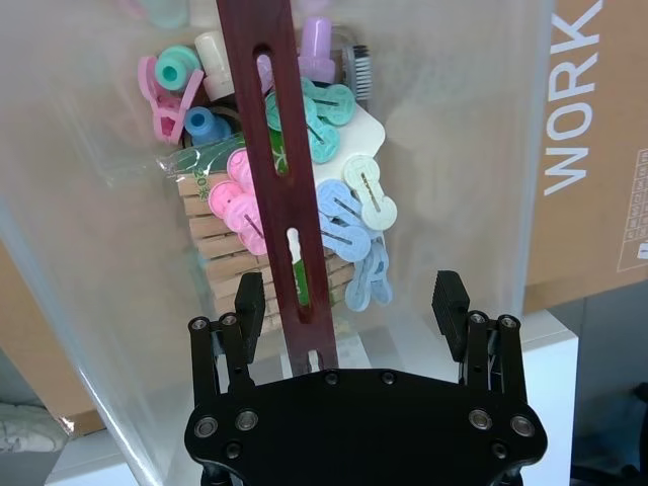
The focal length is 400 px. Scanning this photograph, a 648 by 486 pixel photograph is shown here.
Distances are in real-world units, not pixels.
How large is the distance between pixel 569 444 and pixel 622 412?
43.34 inches

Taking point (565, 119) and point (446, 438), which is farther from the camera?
point (565, 119)

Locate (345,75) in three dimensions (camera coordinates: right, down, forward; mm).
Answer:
(16, -111, 262)

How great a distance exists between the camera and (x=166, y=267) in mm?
288

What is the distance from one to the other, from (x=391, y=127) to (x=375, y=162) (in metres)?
0.031

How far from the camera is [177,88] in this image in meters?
0.226

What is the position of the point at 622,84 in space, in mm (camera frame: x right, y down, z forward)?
(229, -121, 301)

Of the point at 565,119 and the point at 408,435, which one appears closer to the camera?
the point at 408,435

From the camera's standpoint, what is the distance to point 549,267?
14.42 inches

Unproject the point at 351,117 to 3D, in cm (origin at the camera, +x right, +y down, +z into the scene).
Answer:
(2.0, -8.4, 26.6)

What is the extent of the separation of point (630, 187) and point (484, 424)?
1.111ft

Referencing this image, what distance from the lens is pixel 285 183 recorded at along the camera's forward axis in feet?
0.388

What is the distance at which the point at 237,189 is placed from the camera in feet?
0.823

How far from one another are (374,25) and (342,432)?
0.801ft

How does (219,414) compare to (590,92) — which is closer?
(219,414)

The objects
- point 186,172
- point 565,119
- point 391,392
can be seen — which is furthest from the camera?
point 565,119

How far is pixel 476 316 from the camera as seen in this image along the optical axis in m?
0.155

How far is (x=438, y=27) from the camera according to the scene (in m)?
0.263

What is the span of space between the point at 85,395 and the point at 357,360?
25.5 centimetres

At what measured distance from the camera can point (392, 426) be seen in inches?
4.21

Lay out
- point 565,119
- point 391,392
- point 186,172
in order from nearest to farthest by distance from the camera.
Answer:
point 391,392, point 186,172, point 565,119

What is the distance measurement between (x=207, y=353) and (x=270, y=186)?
0.068 metres

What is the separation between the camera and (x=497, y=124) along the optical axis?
29.6 centimetres
